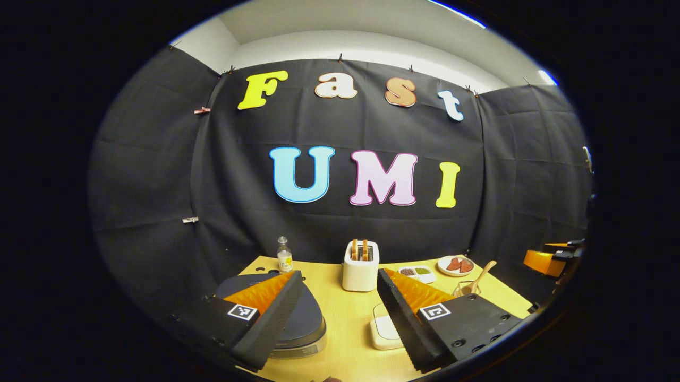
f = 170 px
Along the camera's viewing axis, pixel (367,237) is 771 millimetres out.
Pixel (467,217) sits 710 millimetres from the camera.
The depth of pixel (477,176) is 716 millimetres.
